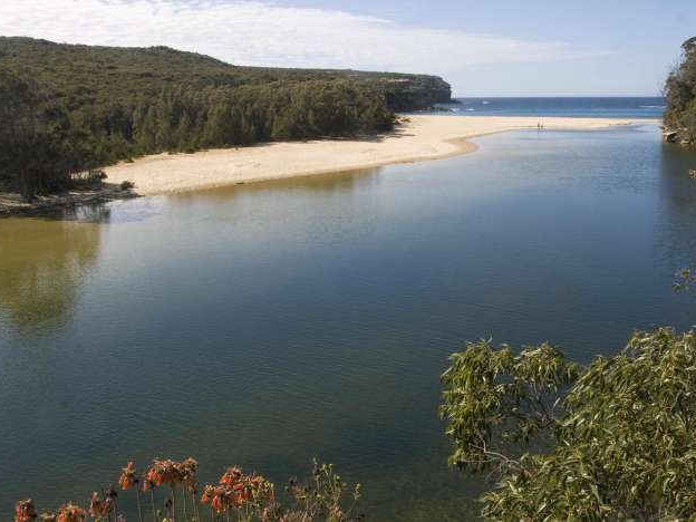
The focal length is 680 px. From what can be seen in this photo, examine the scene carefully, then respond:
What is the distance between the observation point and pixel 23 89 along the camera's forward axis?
1508 inches

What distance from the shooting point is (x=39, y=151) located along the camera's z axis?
38717 millimetres

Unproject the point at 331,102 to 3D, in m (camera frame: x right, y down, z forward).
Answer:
(-1.84, -18.25, 78.33)

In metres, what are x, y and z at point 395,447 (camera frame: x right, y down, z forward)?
(0.90, 3.54, 12.89)

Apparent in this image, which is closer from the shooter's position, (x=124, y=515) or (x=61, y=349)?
(x=124, y=515)

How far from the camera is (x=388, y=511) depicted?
11095mm

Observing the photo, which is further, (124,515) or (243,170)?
(243,170)

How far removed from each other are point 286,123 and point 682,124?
3998 centimetres

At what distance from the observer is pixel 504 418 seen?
7528mm

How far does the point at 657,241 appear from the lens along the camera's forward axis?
28.0m

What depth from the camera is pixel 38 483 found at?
40.3 ft

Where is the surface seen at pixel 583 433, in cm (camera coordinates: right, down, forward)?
(207, 151, 594)

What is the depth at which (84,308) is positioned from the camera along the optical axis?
22.1 m

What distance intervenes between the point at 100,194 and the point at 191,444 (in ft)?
112

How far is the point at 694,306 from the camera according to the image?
19.8 m

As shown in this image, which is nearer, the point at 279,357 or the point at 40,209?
the point at 279,357

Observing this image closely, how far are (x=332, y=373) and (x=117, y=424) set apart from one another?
16.1 feet

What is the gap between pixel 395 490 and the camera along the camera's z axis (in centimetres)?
1162

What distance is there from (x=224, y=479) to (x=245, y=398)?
6.73 m

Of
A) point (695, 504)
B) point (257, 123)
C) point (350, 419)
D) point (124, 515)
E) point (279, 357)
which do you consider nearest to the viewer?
point (695, 504)

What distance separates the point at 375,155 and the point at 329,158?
5.47m

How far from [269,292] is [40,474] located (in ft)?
36.5

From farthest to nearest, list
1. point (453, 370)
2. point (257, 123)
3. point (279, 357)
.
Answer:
point (257, 123) > point (279, 357) > point (453, 370)
